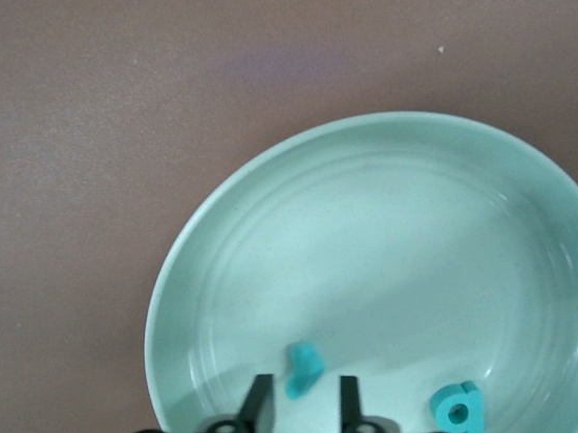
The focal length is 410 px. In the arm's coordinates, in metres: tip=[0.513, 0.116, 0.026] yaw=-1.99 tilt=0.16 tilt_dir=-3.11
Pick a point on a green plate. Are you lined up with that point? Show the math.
Green plate: at (386, 130)
Spot straight below the gripper: (307, 371)
Error right in the image ~ 0.031 m
Error up in the image ~ 0.105 m
Image right, in the arm's axes = (cos(yaw), sin(yaw)) = (cos(-1.99), sin(-1.99)) = (-0.407, -0.913)
Image up, in the arm's axes = (-sin(yaw), cos(yaw)) = (0.913, -0.407)
Move = error right * image right + error up * image up = 0.031 * (-0.407, -0.913) + 0.105 * (0.913, -0.407) = (0.083, -0.071) m
Goal = tip + move = (0.513, 0.116) + (0.083, -0.071) = (0.596, 0.045) m
Length of the move = sqrt(0.083**2 + (-0.071)**2) = 0.109 m
Lined up (within 0.02 m)? 0.109 >= 0.02, so no
